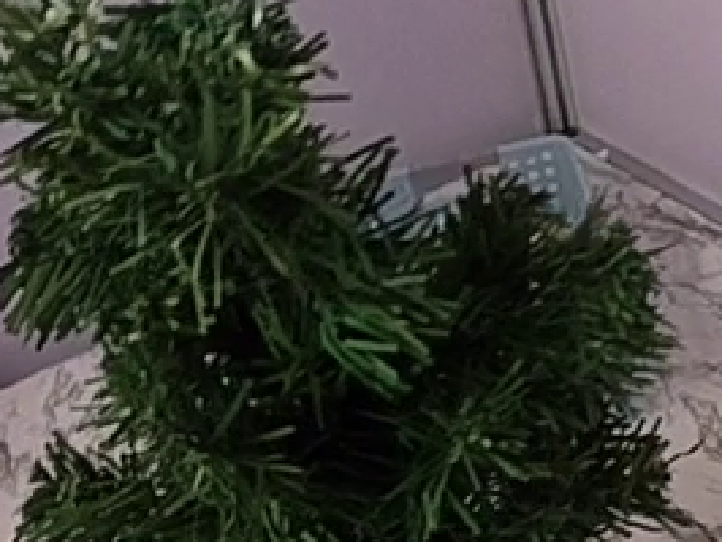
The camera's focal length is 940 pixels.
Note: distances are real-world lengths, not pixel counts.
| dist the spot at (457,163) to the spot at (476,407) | 83 centimeters |
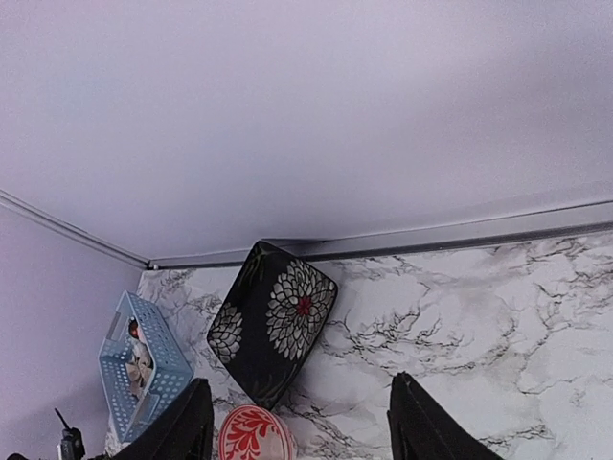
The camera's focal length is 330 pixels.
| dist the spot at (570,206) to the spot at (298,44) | 30 centimeters |
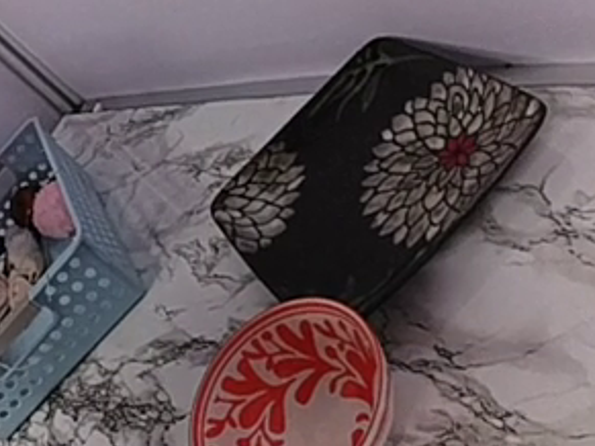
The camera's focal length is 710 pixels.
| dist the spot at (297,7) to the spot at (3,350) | 36 centimeters |
